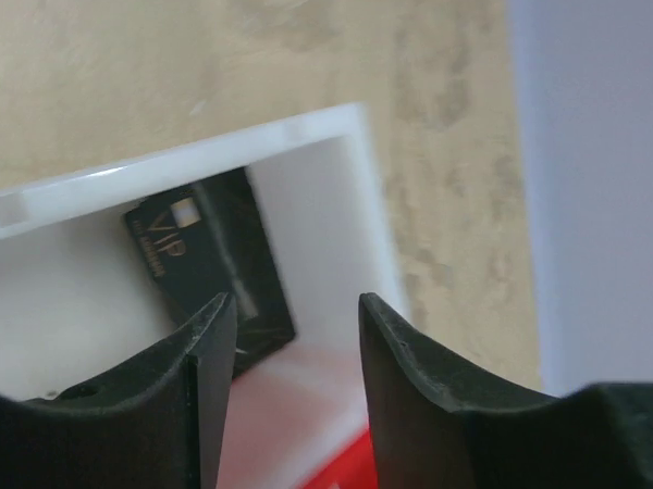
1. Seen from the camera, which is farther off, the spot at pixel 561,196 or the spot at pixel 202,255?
Probably the spot at pixel 561,196.
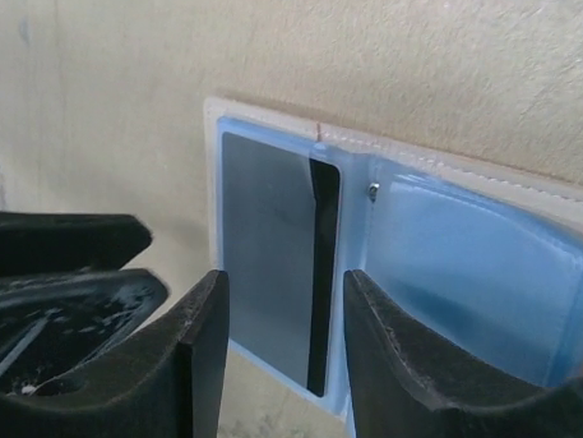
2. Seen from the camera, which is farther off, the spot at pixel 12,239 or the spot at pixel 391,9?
Probably the spot at pixel 12,239.
